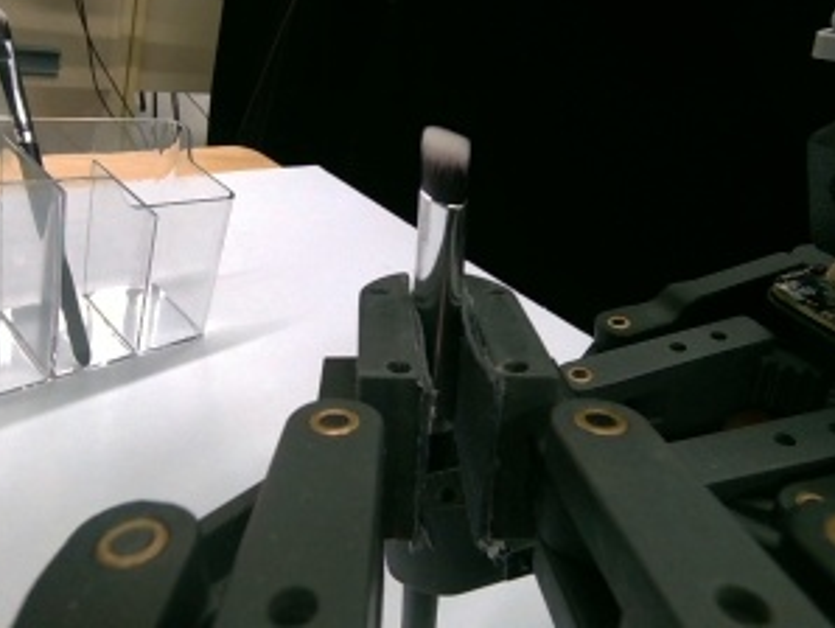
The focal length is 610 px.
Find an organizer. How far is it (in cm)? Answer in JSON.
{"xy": [110, 211], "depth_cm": 24.7}
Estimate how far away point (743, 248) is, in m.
0.87
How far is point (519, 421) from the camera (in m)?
0.08
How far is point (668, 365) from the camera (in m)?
0.13
